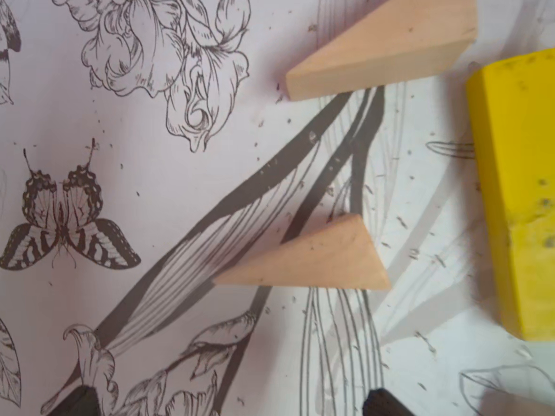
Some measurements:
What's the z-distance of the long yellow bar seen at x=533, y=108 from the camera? 10.6 cm
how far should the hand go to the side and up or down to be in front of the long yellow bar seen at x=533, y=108 Right 10.1 cm, up 7.3 cm
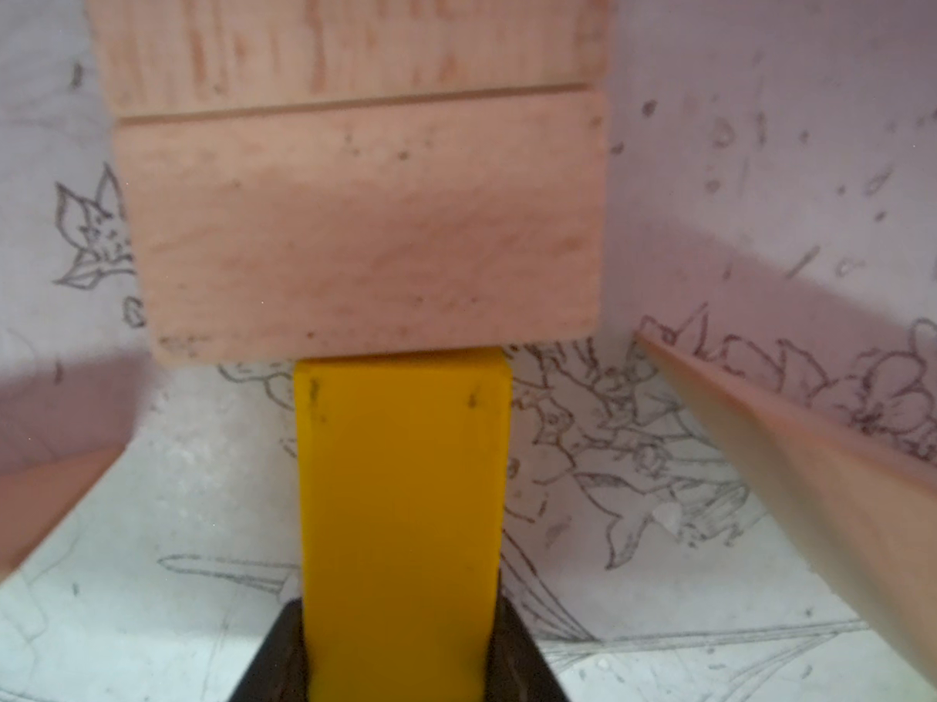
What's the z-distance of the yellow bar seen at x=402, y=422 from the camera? 7.2 cm
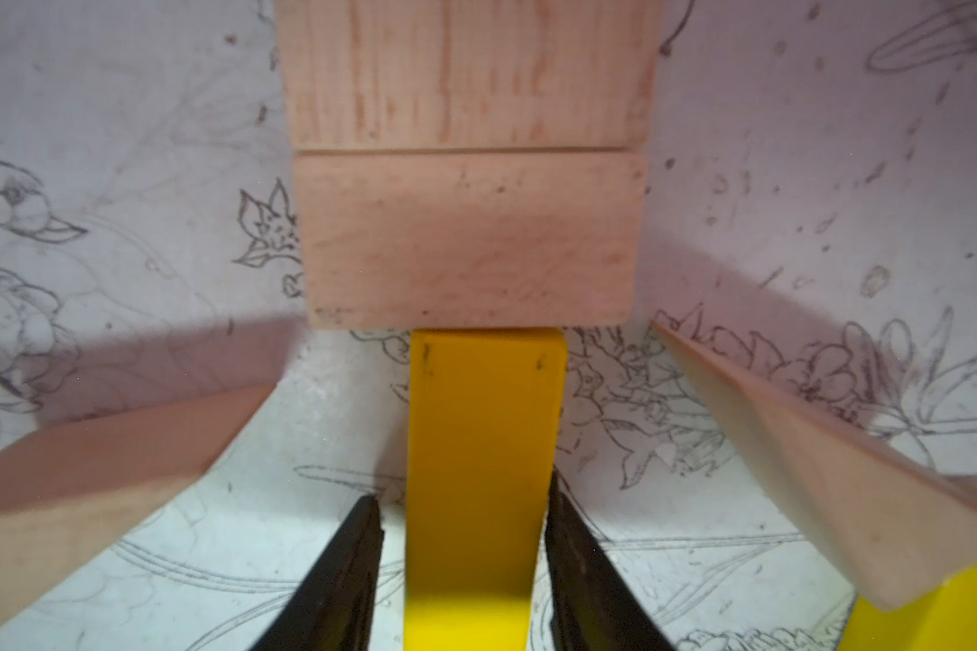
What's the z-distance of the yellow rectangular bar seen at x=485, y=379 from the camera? 7.5 cm
